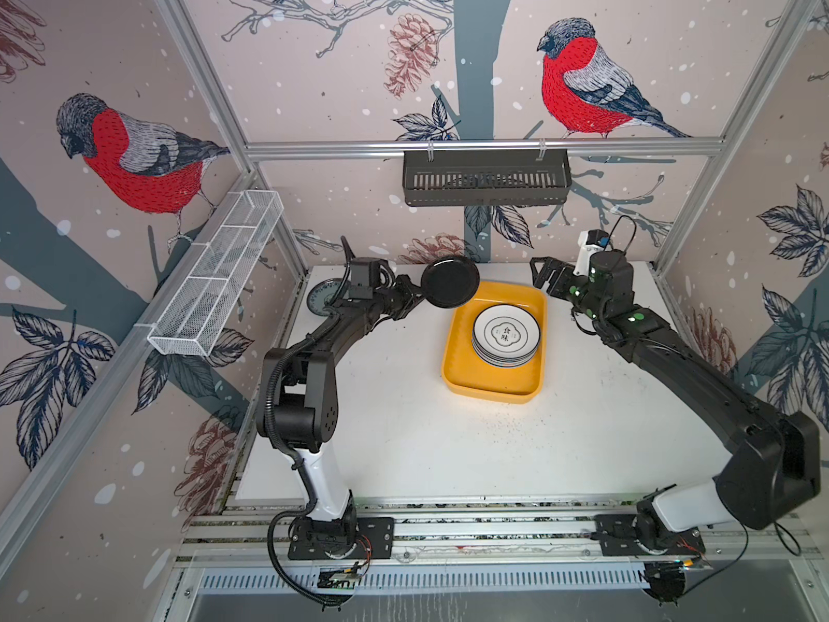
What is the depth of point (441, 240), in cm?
119.6
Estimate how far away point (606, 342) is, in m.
0.591
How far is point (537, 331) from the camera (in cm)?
100.5
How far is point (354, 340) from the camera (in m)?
0.672
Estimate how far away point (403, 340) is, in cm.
107.4
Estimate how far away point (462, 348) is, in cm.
102.0
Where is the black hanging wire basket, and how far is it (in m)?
(541, 176), 0.953 m
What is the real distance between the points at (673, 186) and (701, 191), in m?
0.073
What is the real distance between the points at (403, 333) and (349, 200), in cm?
41.3
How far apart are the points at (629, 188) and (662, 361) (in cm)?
69.6
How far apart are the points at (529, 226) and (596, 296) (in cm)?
58.0
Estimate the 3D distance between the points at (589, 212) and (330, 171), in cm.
74.9
